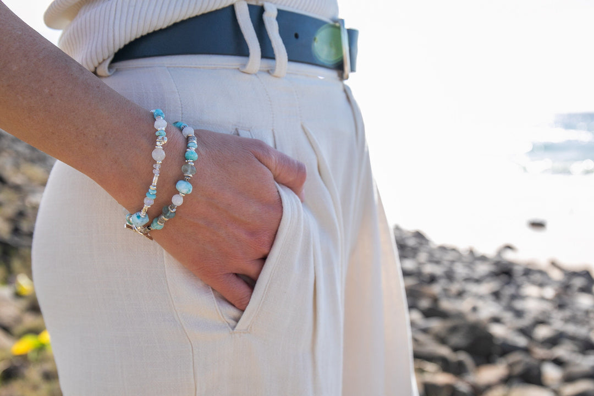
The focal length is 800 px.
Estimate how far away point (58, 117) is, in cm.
39.9
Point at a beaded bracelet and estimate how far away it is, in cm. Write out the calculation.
Location: (151, 193)
Endpoints: (138, 232), (162, 111)
Size in the image = sqrt((162 - 138)^2 + (232 - 111)^2) = 123 px
True size ≈ 6.4 cm
Depth = focal length * true size / size in the image = 800 * 6.4 / 123 = 41.6 cm
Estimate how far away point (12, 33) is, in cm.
39.4
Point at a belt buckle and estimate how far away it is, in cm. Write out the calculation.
Location: (344, 50)
Endpoints: (341, 19), (347, 79)
Size in the image = sqrt((347 - 341)^2 + (79 - 19)^2) = 60 px
True size ≈ 4.0 cm
Depth = focal length * true size / size in the image = 800 * 4.0 / 60 = 53.3 cm
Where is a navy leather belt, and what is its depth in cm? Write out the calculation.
Location: (231, 39)
Endpoints: (121, 49), (356, 42)
Size in the image = sqrt((356 - 121)^2 + (49 - 42)^2) = 235 px
True size ≈ 13.9 cm
Depth = focal length * true size / size in the image = 800 * 13.9 / 235 = 47.3 cm
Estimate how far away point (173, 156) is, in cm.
41.4
